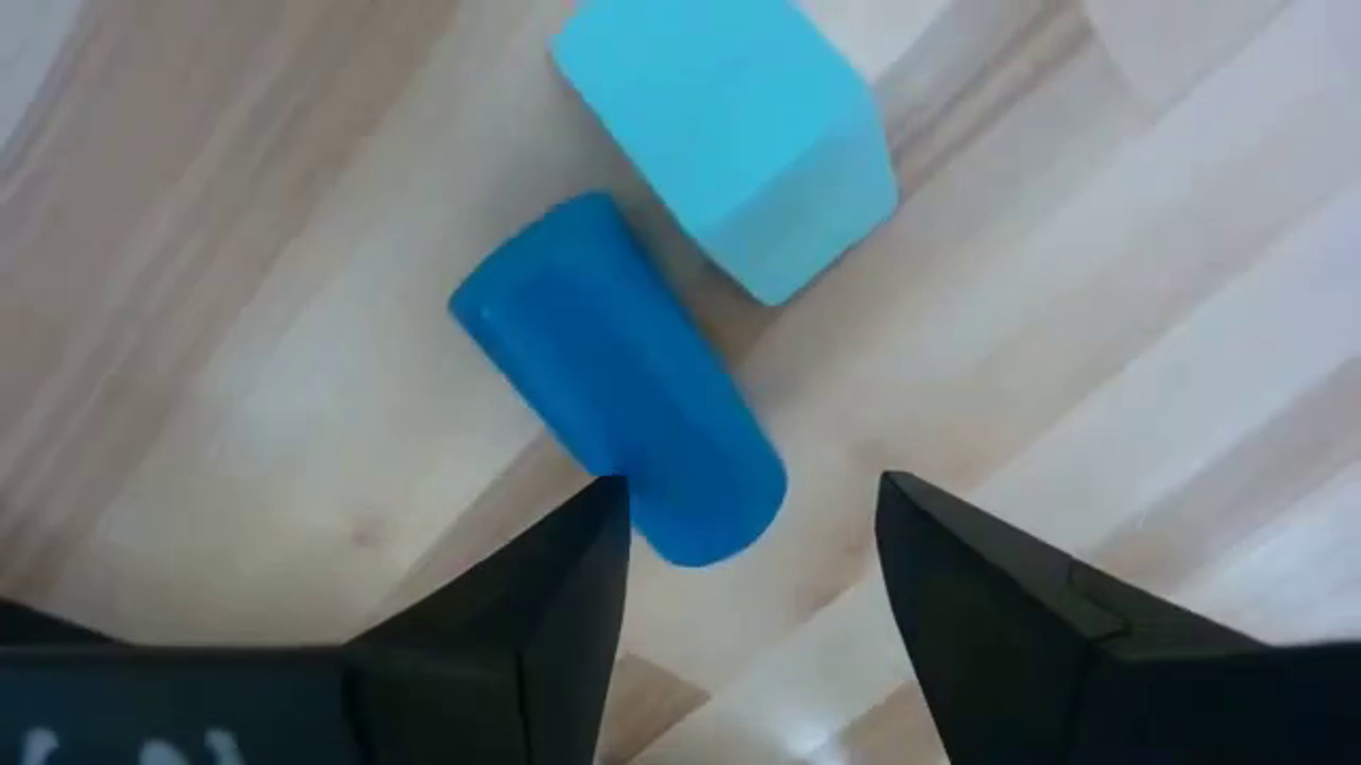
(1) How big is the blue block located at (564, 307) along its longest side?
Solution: close to 0.064 m
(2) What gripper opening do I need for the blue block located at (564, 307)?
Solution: Approximately 0.028 m.
